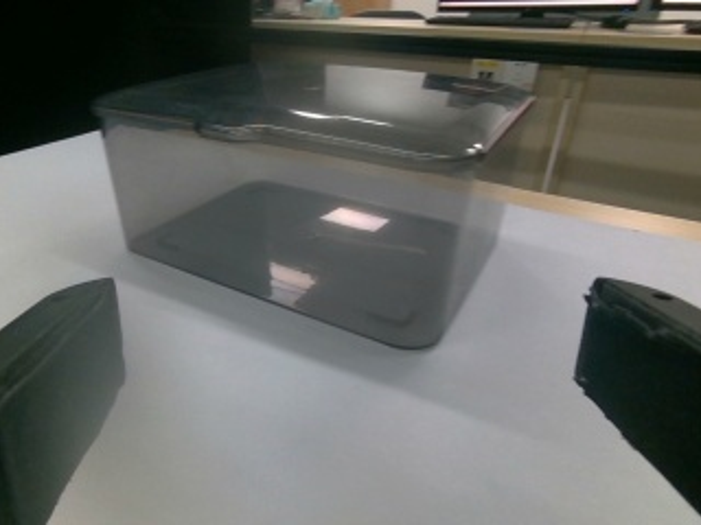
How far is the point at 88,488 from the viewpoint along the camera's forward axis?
165 millimetres

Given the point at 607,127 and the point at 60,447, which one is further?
the point at 607,127

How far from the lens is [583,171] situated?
4.683ft

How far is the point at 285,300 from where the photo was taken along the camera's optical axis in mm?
262

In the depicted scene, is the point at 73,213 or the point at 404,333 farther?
the point at 73,213

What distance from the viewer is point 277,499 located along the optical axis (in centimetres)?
16.8

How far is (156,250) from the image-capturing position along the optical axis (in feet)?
0.984

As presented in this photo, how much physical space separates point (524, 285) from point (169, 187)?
8.66 inches

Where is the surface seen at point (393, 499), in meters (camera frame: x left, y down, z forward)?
(-0.015, 0.084, 0.171)

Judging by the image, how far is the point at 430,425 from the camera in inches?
7.94

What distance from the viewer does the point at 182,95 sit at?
0.882 ft

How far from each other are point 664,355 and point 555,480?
0.425ft

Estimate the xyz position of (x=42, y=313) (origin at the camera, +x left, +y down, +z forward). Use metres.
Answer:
(0.047, 0.008, 0.069)

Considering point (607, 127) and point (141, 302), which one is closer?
point (141, 302)

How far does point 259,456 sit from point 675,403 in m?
0.147

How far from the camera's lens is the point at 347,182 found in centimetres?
21.2

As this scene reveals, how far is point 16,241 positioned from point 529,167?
141.9cm

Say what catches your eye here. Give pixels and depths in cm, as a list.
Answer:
- box [314,206]: 22.6 cm
